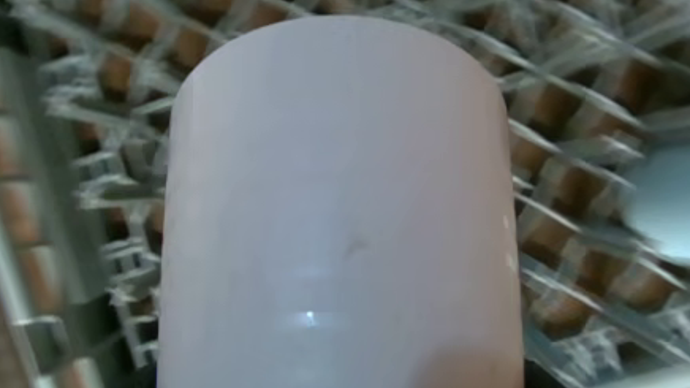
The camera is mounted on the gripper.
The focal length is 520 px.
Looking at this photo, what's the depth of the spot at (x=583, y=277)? Around 338 millimetres
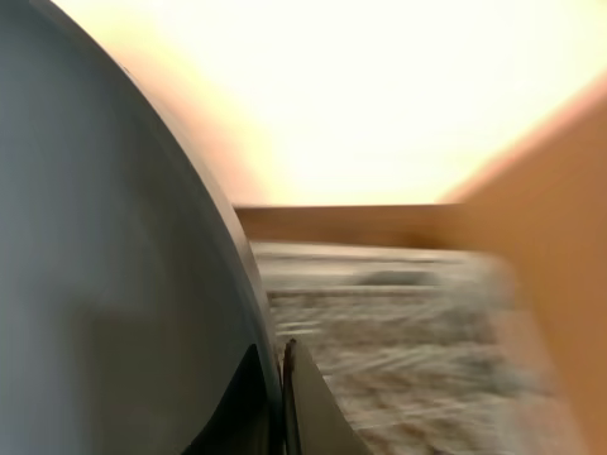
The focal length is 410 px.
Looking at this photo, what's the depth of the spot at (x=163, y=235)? Around 116 millimetres
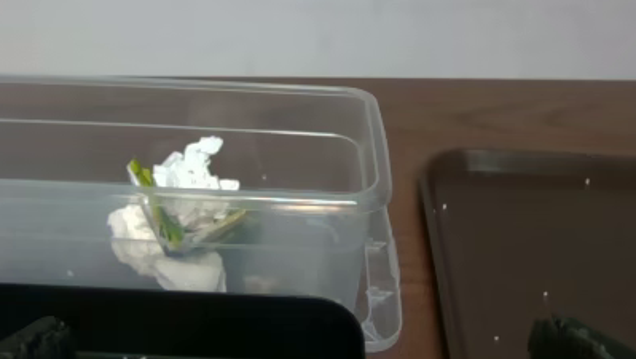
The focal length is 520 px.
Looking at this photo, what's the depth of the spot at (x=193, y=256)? Around 265 millimetres
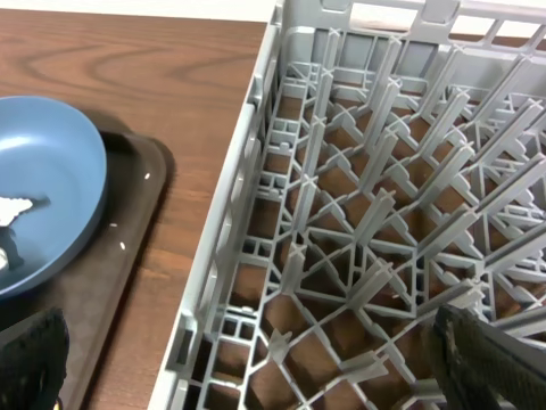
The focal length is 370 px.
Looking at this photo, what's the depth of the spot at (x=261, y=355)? Around 278 millimetres
